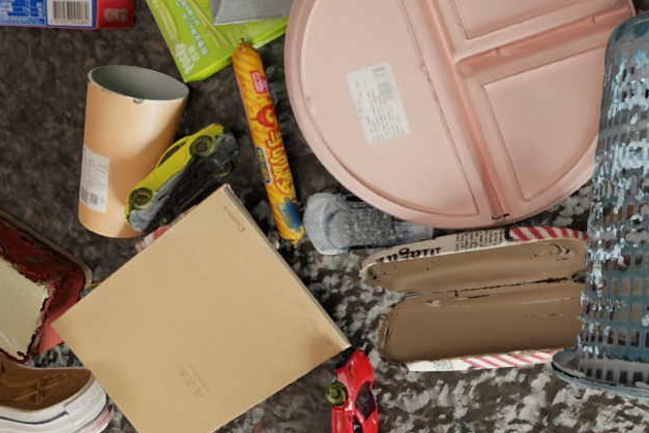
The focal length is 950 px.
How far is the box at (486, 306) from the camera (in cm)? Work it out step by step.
Opposite edges: (361, 278), (585, 260)
Physical span across the line of sight: about 15.0 cm
Span in the image = sqrt((585 - 361)^2 + (278 - 260)^2) = 225 px
Distance from the camera = focal length * physical span / span in the image = 950 * 15.0 / 225 = 63.3 cm
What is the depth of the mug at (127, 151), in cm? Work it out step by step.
Opposite edges: (139, 66), (121, 239)
Physical span across the line of sight: about 13.7 cm
Span in the image = sqrt((139 - 121)^2 + (239 - 66)^2) = 174 px
Distance from the camera = focal length * physical span / span in the image = 950 * 13.7 / 174 = 74.8 cm
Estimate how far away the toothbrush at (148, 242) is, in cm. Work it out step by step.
Opposite edges: (89, 286), (280, 244)
Physical span across the line of sight: about 15.3 cm
Span in the image = sqrt((280 - 89)^2 + (286 - 244)^2) = 196 px
Distance from the camera = focal length * physical span / span in the image = 950 * 15.3 / 196 = 74.2 cm
